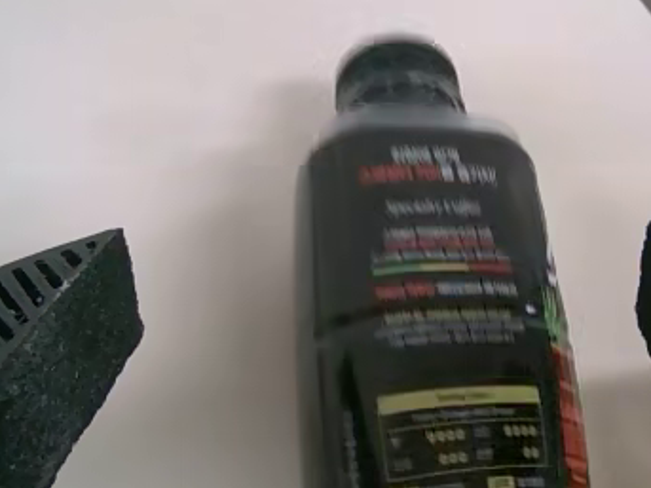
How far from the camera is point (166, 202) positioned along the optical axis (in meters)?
0.257

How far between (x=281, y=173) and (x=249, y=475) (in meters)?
0.106

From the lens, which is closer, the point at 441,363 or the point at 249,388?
the point at 441,363

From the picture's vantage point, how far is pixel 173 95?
0.925ft

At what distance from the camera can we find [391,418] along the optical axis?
0.475 ft

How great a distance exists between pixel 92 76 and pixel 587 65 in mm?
200

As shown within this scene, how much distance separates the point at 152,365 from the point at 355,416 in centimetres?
9.5

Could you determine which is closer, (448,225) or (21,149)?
(448,225)

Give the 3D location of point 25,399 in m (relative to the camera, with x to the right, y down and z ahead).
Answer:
(-0.035, 0.019, 0.094)

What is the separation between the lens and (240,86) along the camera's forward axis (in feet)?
0.944

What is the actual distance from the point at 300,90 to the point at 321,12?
0.046 meters

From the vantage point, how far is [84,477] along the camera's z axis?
207 mm

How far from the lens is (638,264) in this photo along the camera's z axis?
10.23 inches

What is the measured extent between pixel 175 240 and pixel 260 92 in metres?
0.072

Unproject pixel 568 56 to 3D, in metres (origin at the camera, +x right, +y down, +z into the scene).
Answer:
(0.107, -0.083, 0.317)

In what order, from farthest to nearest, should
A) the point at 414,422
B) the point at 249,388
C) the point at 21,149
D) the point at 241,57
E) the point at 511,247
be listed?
the point at 241,57, the point at 21,149, the point at 249,388, the point at 511,247, the point at 414,422

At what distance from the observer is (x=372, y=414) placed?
0.147 meters

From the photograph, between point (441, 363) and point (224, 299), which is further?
point (224, 299)

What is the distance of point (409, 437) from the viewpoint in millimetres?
142

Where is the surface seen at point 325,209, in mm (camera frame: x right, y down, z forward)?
(0, -8, 179)

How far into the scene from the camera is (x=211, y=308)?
0.237 m

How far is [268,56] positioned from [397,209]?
148 mm

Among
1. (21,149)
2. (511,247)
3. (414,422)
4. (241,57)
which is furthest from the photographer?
(241,57)
